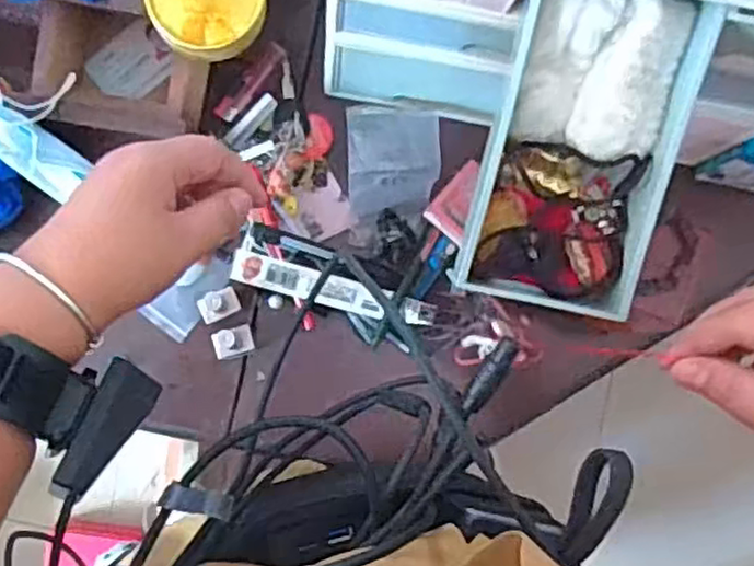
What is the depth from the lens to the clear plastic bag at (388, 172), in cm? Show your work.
Edge pixels: (365, 106), (365, 224)
Actual span across the line of sight: about 9.6 cm
Span in pixels = 224 - 106 = 118 px
Focal length: about 770 px
Distance from the camera = focal length * actual span / span in pixels = 770 * 9.6 / 118 = 62.6 cm
